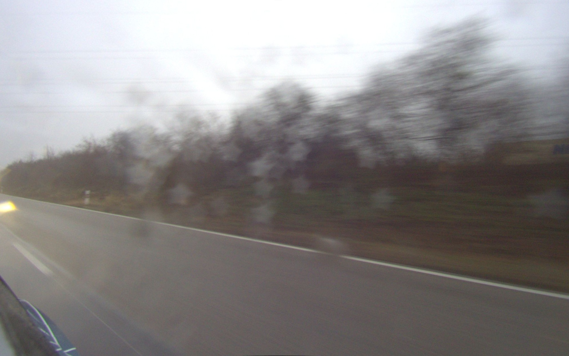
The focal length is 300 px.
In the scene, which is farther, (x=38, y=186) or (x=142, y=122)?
(x=38, y=186)

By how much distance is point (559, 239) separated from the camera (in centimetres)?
609

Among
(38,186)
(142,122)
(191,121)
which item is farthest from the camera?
(38,186)

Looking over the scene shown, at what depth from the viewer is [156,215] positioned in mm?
13556

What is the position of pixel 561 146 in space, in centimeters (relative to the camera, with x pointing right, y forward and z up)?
(727, 765, 77)

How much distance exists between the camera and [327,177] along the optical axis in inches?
456

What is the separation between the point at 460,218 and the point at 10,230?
44.6ft

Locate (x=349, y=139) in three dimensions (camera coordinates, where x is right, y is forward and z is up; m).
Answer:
(2.86, 12.12, 1.50)

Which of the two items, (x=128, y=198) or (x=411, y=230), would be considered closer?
(x=411, y=230)

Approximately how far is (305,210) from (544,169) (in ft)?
22.0

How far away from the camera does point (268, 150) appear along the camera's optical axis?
13.7 metres

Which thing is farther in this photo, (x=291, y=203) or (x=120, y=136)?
(x=120, y=136)

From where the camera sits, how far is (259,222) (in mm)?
10557

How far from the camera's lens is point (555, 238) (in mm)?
6128

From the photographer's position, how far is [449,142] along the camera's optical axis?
349 inches

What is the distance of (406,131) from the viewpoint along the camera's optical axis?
36.6 feet

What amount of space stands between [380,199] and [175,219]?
753 cm

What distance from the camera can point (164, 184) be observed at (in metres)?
20.0

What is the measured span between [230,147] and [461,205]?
1092cm

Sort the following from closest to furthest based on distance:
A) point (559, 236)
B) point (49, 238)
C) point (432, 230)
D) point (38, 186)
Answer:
point (559, 236) → point (432, 230) → point (49, 238) → point (38, 186)

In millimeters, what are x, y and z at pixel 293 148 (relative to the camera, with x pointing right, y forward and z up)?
(614, 13272, 1237)

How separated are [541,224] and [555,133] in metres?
2.93

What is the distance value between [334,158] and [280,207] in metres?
2.95
